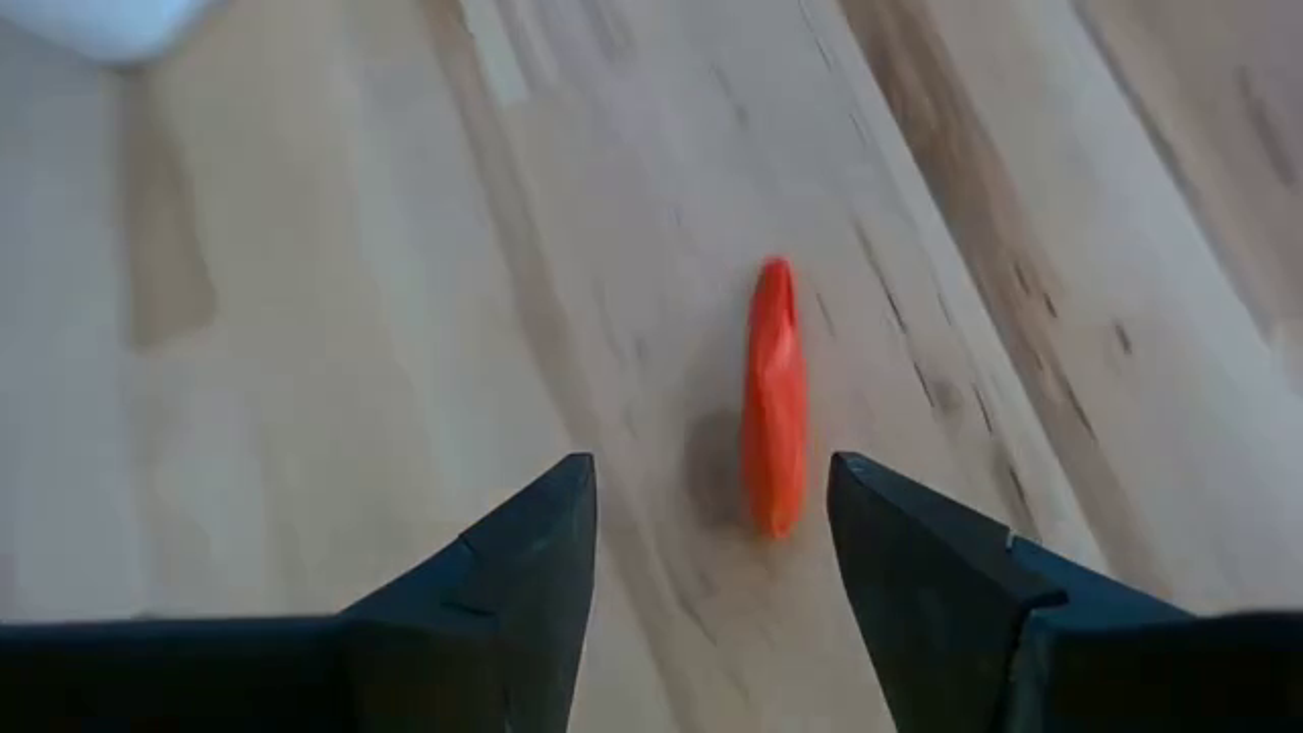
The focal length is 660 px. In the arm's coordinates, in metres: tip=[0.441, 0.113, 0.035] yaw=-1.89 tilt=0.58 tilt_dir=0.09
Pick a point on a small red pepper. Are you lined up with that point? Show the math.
Small red pepper: pixel (772, 398)
Spot straight below the gripper: (749, 478)
Error right in the picture ≈ 0.005 m
Error up in the picture ≈ 0.016 m
Picture right, in the arm's axes = (cos(yaw), sin(yaw)) = (cos(-1.89), sin(-1.89)) = (-0.314, -0.949)
Picture up, in the arm's axes = (-sin(yaw), cos(yaw)) = (0.949, -0.314)
Move = error right × picture right + error up × picture up = 0.005 × (-0.314, -0.949) + 0.016 × (0.949, -0.314) = (0.014, -0.010) m
Goal = tip + move = (0.441, 0.113) + (0.014, -0.010) = (0.455, 0.103) m
Distance to move = √(0.014² + (-0.010)²) = 0.017 m
Lined up (within 0.02 m)? 0.017 < 0.02, so yes
